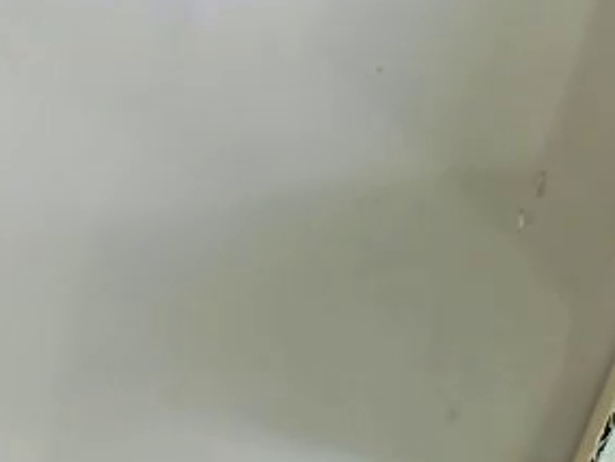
How far is the spot at x=350, y=130 from where the picture was taken in inches?
10.8 inches
Please determine how far apart the spot at x=439, y=87 and the spot at x=391, y=253 are. (Unit: inches)
2.5 inches
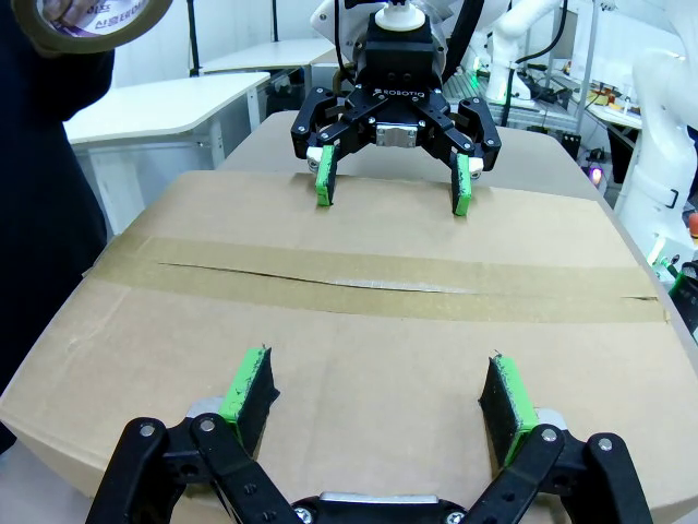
How far is the spot at x=654, y=378 from where the picture was taken in inches?
5.2 inches
Please determine how far apart the spot at x=573, y=361 and the spot at x=654, y=378 are. (Unit: inches)
1.7 inches
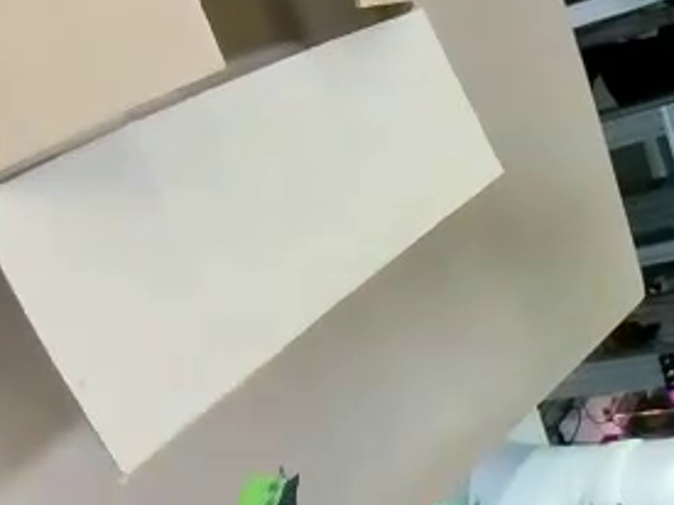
How far is the spot at x=275, y=150 from where the picture was taken in inches?
18.2 inches
Please determine how far apart the spot at x=275, y=150 and the spot at x=219, y=329 are. (Unit: inches)
4.1 inches
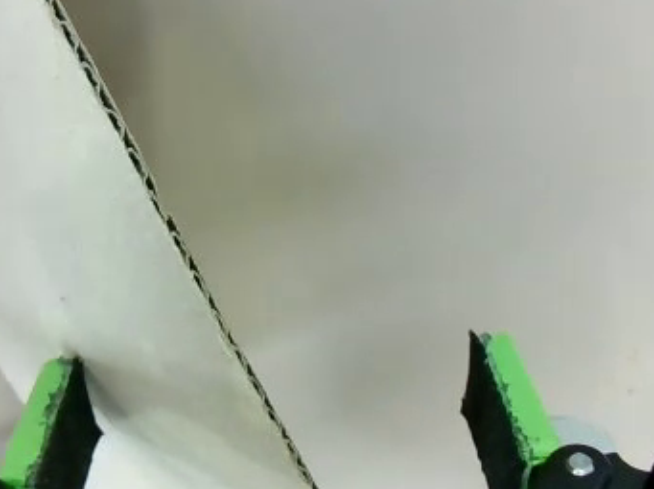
How far is the spot at x=252, y=165 from where the picture was taken in inches?
11.3 inches
Please determine how far apart the spot at x=323, y=409 and the spot at x=275, y=20 are. (Unit: inches)
7.2 inches
